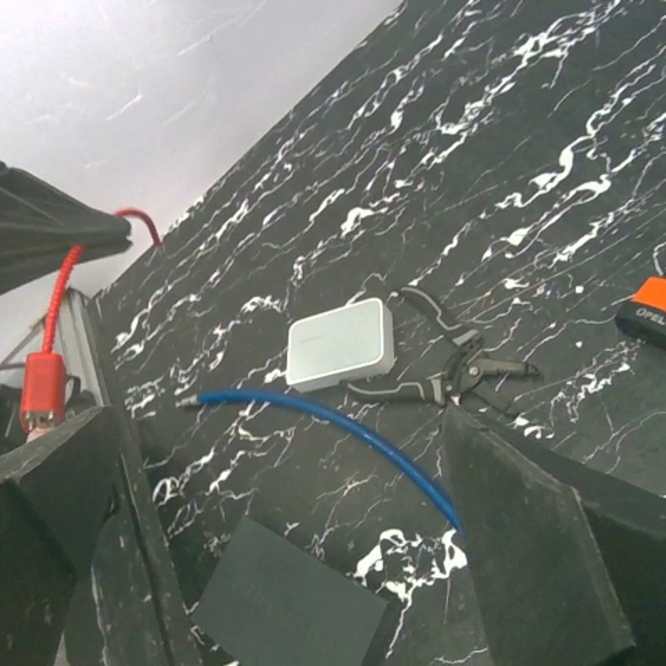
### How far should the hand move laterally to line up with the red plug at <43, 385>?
left by 10.9 centimetres

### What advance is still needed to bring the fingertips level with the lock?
18.9 centimetres

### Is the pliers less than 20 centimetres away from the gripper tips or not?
no

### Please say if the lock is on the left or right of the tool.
right

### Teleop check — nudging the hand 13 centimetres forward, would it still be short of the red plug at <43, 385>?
no

